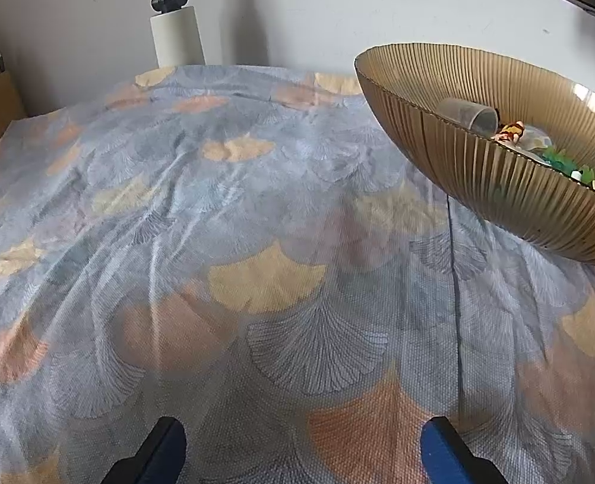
[request] Do you think pixel [143, 292] or pixel [316, 75] is closer to the camera? Answer in a sentence.
[reply] Pixel [143, 292] sits closer.
[request] Compute the depth of pixel [331, 253] in camera coordinates. Tell me briefly.
[reply] About 17.4 cm.
[request] Which sits closer to the camera, pixel [309, 216] or pixel [278, 278], in this frame? Answer in a sentence.
[reply] That's pixel [278, 278].
[request] what is distance between pixel [316, 75] and pixel [331, 253]
Answer in a sentence.
[reply] It comes to 22.6 cm.
[request] Depth to pixel [364, 481], please. Answer in a sentence.
[reply] Pixel [364, 481] sits about 9.6 cm away.
[request] Say the depth of pixel [384, 449]. Answer in a sentence.
[reply] I'd say 10.4 cm.
